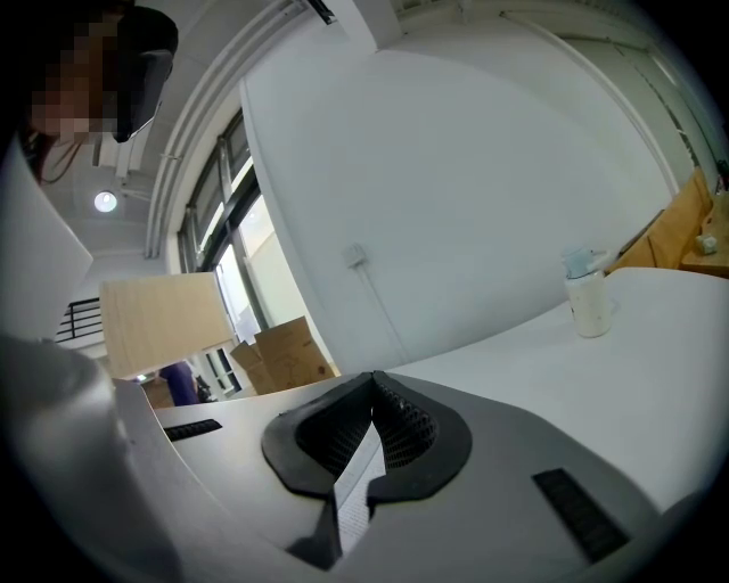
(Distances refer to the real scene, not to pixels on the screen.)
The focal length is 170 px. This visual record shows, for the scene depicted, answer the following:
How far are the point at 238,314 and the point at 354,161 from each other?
2.149 m

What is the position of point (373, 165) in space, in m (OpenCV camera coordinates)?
(0.008, -0.546, 0.652)

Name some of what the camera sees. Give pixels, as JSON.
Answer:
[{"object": "pale bottle", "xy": [588, 296]}]

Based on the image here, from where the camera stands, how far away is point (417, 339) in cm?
68.9

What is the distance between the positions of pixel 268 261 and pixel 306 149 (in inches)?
42.67

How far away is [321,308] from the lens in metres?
0.839

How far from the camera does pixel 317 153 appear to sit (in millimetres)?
741

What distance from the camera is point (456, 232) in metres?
0.579

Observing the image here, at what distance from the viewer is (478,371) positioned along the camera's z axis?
0.359m

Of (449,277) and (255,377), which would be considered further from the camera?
(255,377)

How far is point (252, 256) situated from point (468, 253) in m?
1.929

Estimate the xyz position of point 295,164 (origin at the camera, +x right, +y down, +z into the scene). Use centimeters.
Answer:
(-42.9, -71.8, 80.1)

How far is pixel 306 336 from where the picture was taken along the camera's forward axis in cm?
92.0

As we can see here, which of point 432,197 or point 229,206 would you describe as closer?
point 432,197

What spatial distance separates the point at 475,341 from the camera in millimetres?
593

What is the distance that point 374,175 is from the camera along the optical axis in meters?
0.658

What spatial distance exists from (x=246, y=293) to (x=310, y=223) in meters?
1.307

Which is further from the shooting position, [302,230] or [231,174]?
[231,174]
